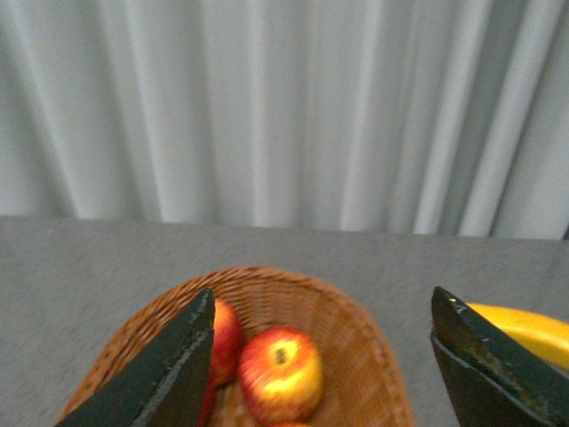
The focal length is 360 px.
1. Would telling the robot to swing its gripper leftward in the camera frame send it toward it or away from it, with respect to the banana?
Away from it
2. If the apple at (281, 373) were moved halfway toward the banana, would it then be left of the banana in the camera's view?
Yes
